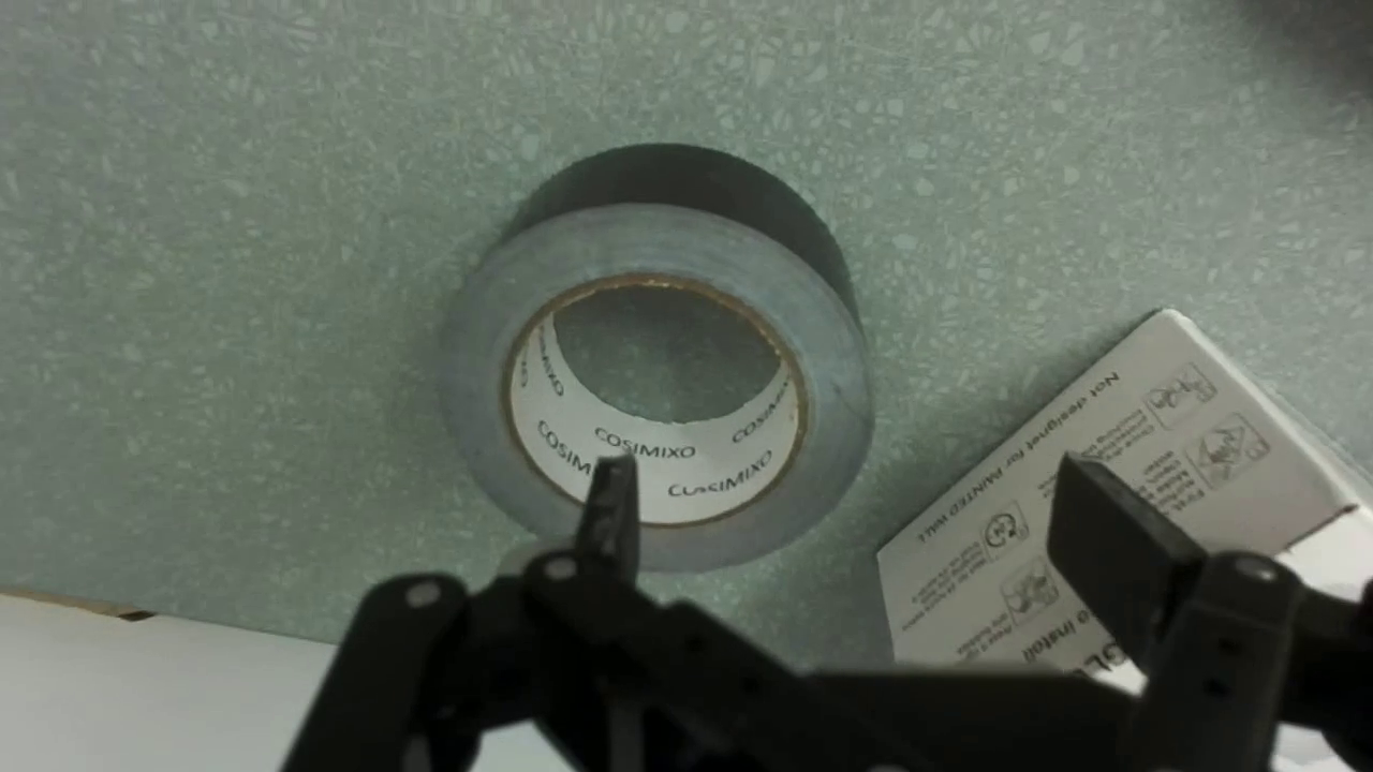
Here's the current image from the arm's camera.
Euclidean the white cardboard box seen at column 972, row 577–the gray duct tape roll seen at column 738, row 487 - 3 inches
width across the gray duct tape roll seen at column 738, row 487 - 4 inches
